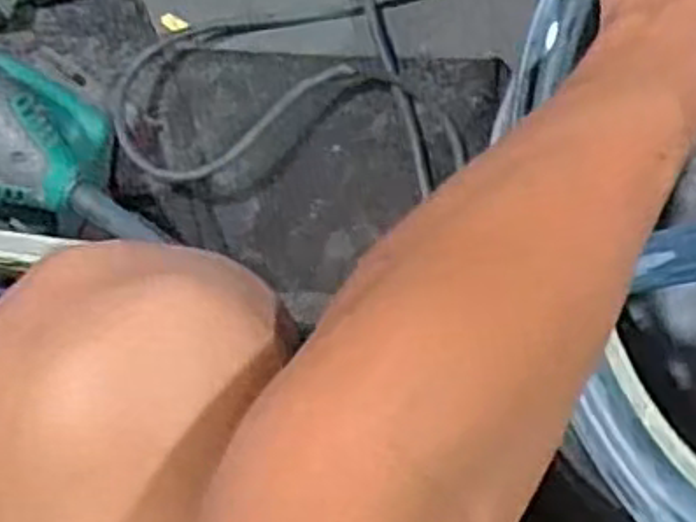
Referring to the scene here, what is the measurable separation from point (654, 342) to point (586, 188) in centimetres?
35.9

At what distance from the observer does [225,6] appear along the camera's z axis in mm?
667

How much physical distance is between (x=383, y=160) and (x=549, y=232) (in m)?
0.381

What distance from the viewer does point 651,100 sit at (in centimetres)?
33.1

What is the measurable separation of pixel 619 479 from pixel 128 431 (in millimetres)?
250

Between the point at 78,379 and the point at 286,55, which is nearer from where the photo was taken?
the point at 78,379

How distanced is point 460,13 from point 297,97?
0.116 metres

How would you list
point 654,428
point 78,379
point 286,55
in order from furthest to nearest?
point 286,55 → point 654,428 → point 78,379

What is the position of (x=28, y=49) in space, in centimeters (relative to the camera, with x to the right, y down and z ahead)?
(-21.1, -13.9, 66.3)

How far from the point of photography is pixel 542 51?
43.9 centimetres

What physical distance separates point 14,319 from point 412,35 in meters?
0.440

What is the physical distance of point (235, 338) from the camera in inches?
9.97

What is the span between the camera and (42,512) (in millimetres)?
243

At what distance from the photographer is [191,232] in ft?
2.133

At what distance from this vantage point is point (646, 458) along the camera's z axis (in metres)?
0.433

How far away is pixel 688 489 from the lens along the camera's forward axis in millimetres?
438

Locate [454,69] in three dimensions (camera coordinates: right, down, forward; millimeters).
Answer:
(65, -118, 643)

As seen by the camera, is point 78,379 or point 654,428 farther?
point 654,428

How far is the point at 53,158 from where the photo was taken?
0.544 meters

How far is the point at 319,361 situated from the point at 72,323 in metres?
0.074

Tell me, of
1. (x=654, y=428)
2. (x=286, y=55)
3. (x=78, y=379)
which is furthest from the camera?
(x=286, y=55)

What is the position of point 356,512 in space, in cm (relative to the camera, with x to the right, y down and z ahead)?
(0.2, 4.8, 19.0)
